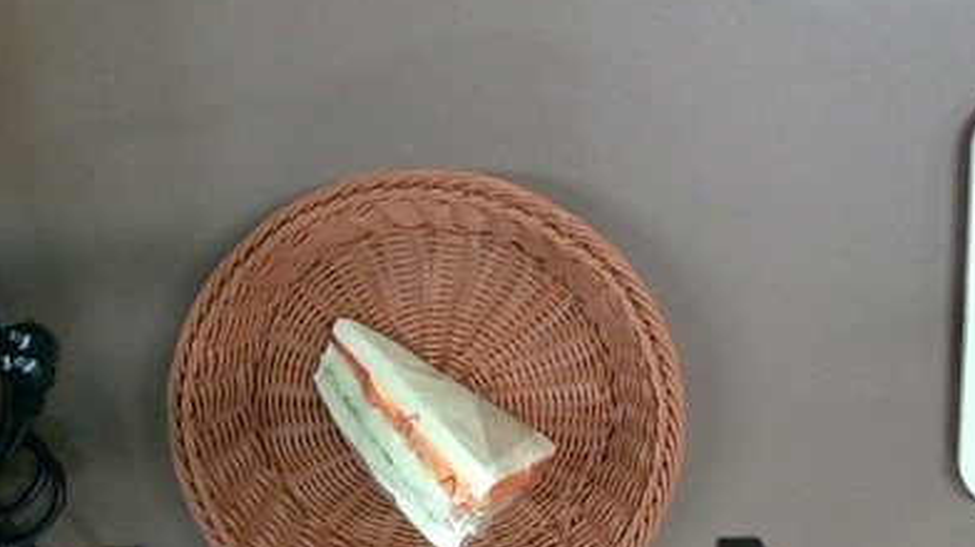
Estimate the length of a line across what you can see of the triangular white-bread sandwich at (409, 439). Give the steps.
Actual size ≈ 7.0 cm
Edge pixels: (381, 485), (449, 378)
Apparent size = sqrt((449 - 381)^2 + (485 - 378)^2) = 127 px
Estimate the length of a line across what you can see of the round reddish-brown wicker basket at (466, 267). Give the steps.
Actual size ≈ 29.1 cm
Edge pixels: (170, 413), (682, 413)
Apparent size = 682 - 170 = 512 px
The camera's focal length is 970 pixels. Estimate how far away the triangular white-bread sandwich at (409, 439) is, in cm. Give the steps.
Depth = focal length * actual size / apparent size = 970 * 7.0 / 127 = 53.5 cm
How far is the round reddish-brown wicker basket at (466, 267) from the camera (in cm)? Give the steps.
Depth = focal length * actual size / apparent size = 970 * 29.1 / 512 = 55.1 cm
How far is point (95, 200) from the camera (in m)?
0.573
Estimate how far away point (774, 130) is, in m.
0.577
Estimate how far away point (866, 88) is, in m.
0.573
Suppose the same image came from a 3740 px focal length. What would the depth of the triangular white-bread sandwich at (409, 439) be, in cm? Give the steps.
Depth = focal length * actual size / apparent size = 3740 * 7.0 / 127 = 206.1 cm
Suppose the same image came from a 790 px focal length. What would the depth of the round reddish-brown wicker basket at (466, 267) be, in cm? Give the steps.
Depth = focal length * actual size / apparent size = 790 * 29.1 / 512 = 44.9 cm
